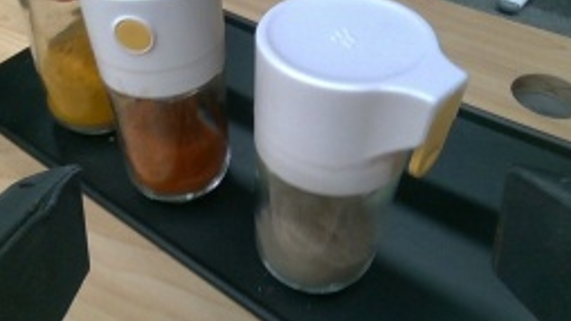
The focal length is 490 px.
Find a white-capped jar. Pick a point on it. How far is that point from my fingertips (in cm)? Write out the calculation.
Where the fingertips would meet: pixel (280, 181), depth ≈ 11.2 cm
White-capped jar: pixel (360, 84), depth ≈ 14.2 cm
Ahead = object depth - fingertip depth = 14.2 - 11.2 = 3.0 cm
Right of the fingertips ≈ 2.6 cm
Down from the fingertips ≈ -2.6 cm
Total distance = sqrt(ahead^2 + right^2 + down^2) = sqrt(3.0^2 + 2.6^2 + (-2.6)^2) = 4.7 cm
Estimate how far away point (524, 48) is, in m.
0.390
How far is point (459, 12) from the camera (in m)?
0.429
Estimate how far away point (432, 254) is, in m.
0.249
